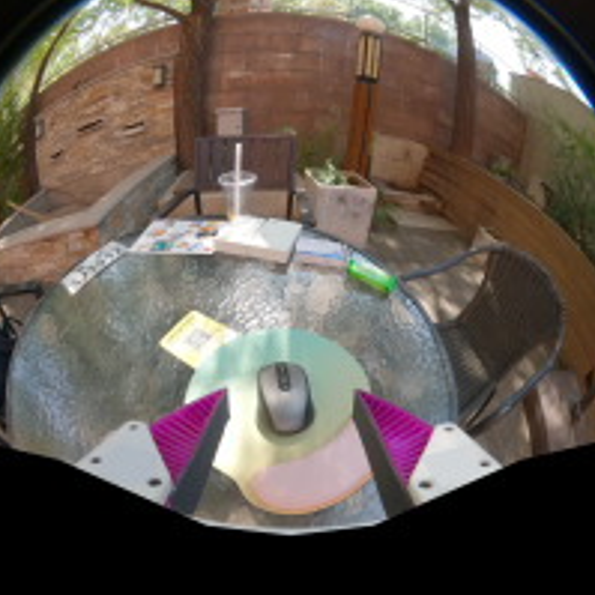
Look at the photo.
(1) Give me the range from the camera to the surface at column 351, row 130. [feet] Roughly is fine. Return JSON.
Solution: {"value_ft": 6}
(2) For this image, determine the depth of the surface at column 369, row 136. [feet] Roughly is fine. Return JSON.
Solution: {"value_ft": 6}
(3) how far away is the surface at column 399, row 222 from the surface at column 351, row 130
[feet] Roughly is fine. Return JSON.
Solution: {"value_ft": 4}
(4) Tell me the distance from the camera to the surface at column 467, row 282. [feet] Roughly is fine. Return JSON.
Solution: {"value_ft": 6}
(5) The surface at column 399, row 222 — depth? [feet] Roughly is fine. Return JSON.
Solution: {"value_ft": 8}
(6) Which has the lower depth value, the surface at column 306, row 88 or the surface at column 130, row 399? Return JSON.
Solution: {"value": "surface at column 130, row 399"}
